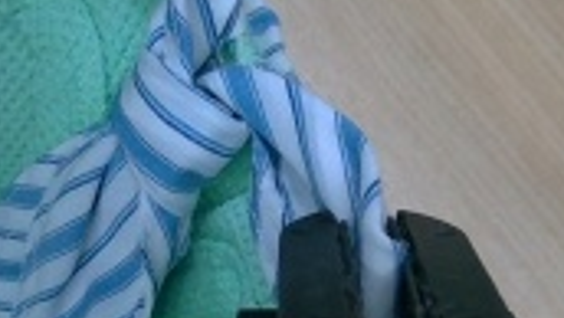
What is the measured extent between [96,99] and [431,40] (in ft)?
0.302

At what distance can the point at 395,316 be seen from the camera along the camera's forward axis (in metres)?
0.088

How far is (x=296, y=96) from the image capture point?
94 millimetres

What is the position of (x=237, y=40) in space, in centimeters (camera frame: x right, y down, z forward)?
(-0.6, -1.6, 10.2)

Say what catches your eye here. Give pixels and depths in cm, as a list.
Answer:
- knot (195, 103): 10.2 cm

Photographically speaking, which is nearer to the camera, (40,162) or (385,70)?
(40,162)

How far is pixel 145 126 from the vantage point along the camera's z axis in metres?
0.107

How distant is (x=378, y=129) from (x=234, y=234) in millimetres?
65

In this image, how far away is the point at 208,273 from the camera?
0.432 ft

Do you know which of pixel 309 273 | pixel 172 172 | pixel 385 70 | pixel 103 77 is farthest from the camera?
pixel 385 70

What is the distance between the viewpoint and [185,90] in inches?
4.05

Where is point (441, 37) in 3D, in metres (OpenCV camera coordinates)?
(0.041, -0.031, 0.185)

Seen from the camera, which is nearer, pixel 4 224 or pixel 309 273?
pixel 309 273

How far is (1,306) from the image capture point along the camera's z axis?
134 mm

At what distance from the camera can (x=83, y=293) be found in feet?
0.390

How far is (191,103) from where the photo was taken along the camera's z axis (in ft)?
0.337

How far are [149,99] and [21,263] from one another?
0.048 meters
